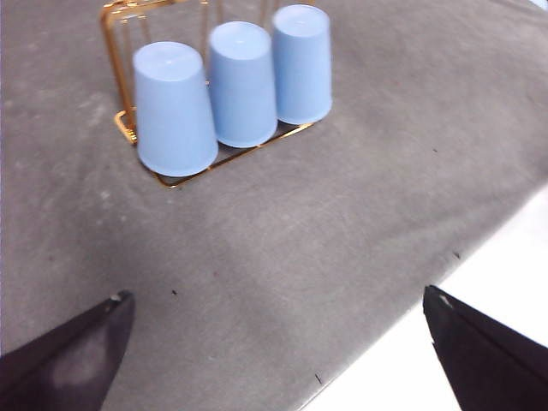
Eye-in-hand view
Q: How far would the fingers have to move in a straight line to touch the blue cup at pixel 177,145 in centimeters? Digits only.
A: 28.2
